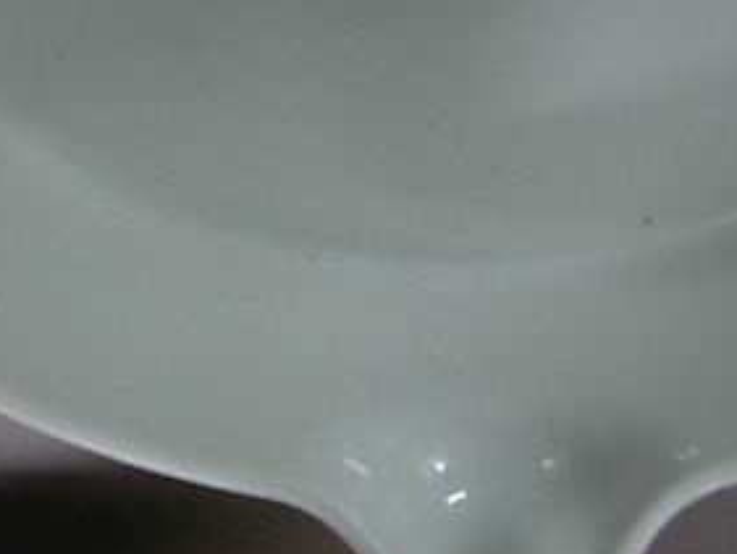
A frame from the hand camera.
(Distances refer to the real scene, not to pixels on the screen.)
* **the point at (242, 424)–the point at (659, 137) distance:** 87 mm.
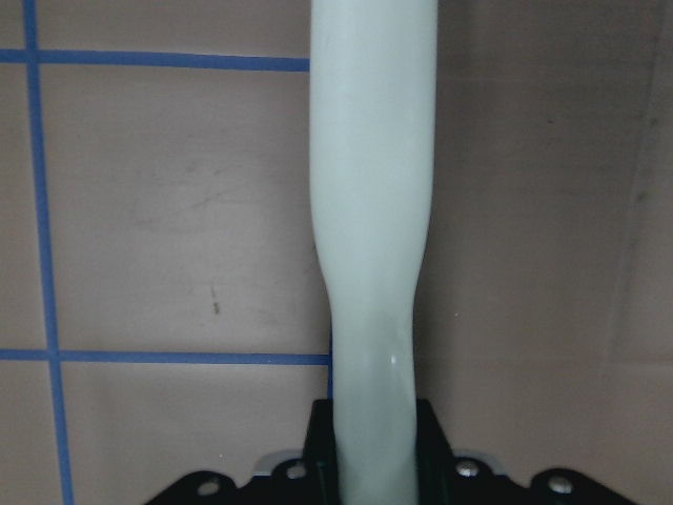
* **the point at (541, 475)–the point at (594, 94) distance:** 356 mm.
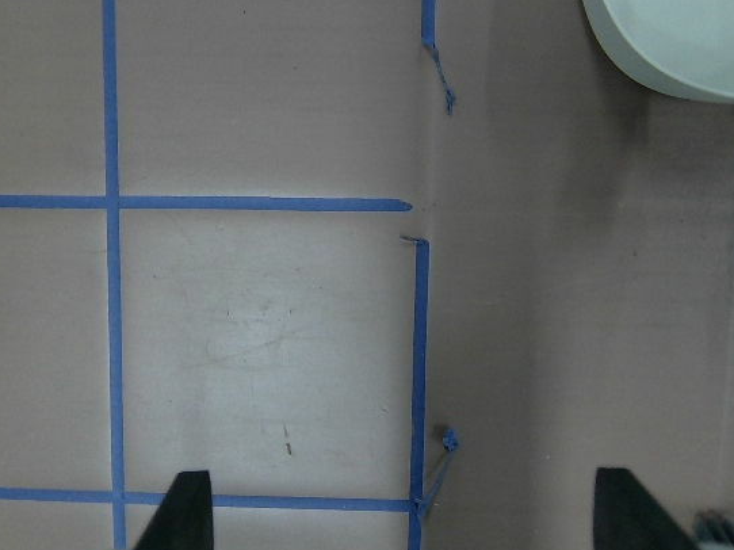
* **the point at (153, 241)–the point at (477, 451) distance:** 303 mm.
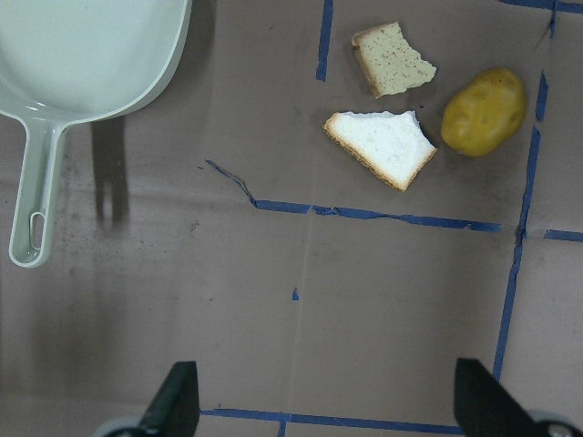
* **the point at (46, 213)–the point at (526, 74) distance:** 486 mm.
